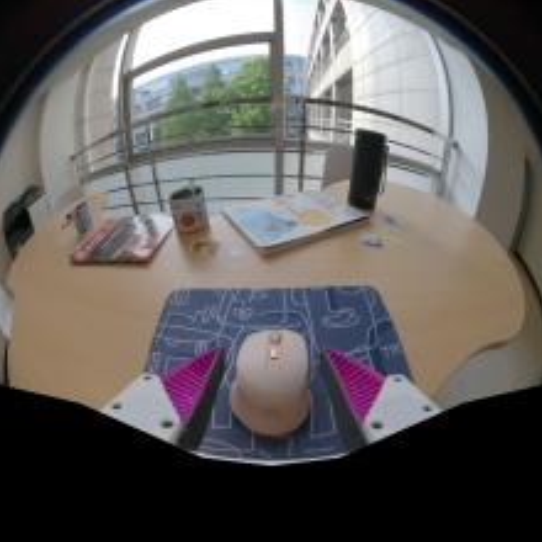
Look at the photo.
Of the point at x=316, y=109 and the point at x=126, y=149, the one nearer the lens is the point at x=316, y=109.
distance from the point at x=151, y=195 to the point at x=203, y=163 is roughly 2.3 feet
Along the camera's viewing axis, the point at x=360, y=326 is 0.8 feet out.
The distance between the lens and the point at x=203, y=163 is 5.3 feet.
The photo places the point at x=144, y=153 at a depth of 5.2 feet.
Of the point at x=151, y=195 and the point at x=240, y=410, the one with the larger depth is the point at x=151, y=195.
